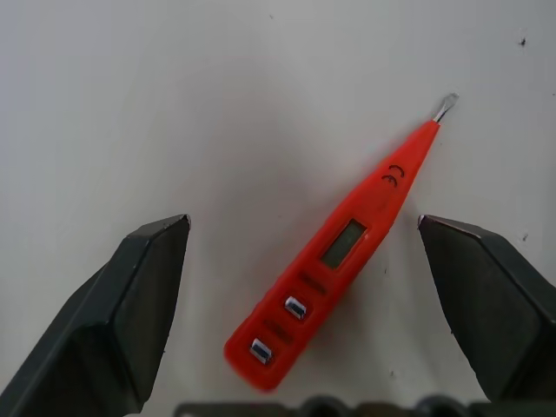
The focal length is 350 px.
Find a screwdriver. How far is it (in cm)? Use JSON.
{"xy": [265, 347], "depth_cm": 9.0}
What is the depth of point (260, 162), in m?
0.12
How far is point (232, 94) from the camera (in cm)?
12.4
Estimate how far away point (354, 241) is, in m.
0.10
